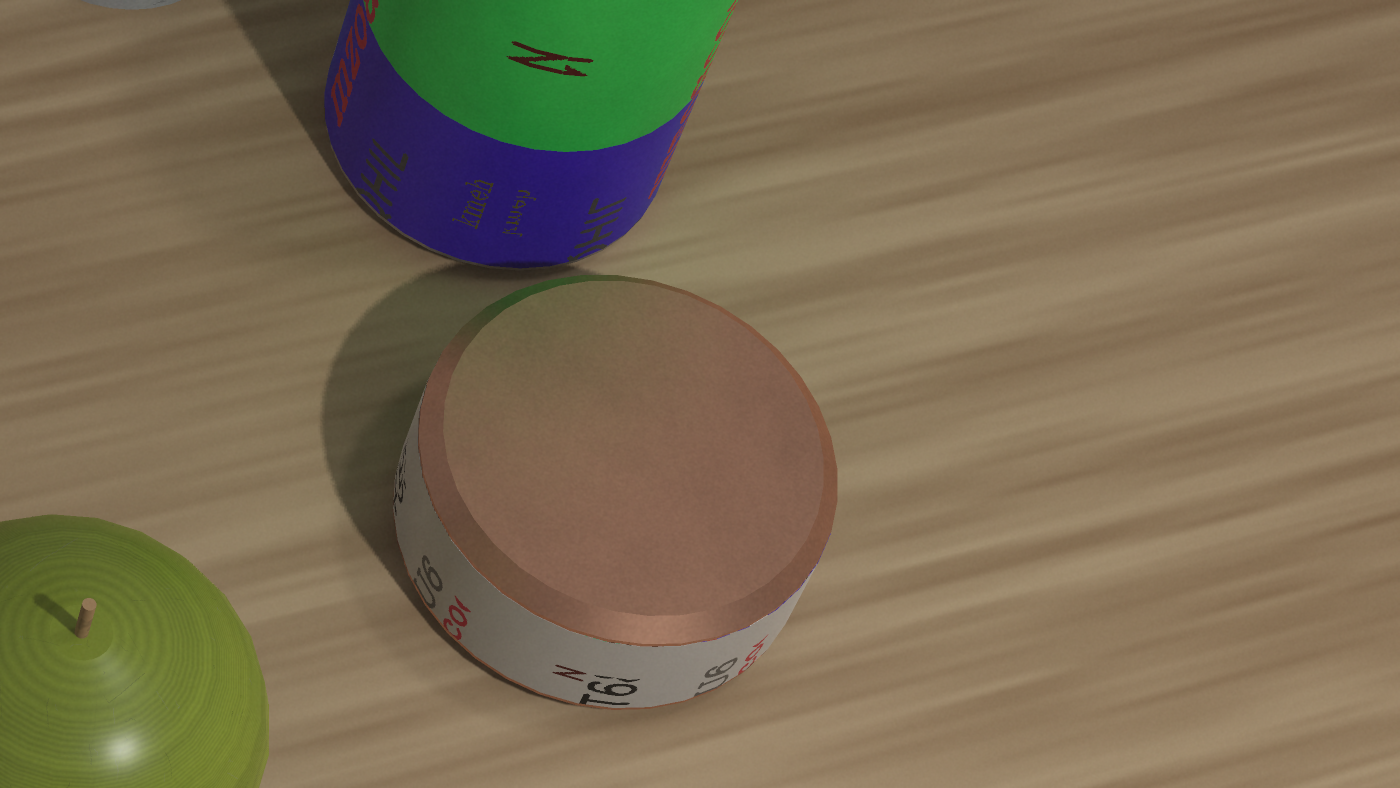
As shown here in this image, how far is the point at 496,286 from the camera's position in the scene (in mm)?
969

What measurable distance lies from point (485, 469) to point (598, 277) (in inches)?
2.17

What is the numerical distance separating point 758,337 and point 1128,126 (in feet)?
0.449

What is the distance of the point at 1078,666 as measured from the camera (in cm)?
95.5

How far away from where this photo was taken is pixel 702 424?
0.921 meters

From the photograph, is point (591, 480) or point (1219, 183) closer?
point (591, 480)

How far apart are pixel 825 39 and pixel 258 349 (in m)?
0.158

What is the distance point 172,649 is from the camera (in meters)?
0.825

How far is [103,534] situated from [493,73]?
0.133 metres

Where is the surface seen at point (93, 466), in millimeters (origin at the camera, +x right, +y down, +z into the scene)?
(-120, 14, 923)

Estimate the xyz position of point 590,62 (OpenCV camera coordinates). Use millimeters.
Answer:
(-21, -65, 907)

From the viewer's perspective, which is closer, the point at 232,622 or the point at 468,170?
the point at 232,622

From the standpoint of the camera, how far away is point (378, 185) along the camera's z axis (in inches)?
37.79

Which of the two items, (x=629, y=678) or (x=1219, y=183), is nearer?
(x=629, y=678)

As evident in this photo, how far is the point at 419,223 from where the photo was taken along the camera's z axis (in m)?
0.960

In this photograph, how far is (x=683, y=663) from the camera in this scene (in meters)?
0.906

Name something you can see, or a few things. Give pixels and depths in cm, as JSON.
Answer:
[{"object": "can", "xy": [613, 491], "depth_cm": 90.8}]

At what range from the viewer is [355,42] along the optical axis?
948mm
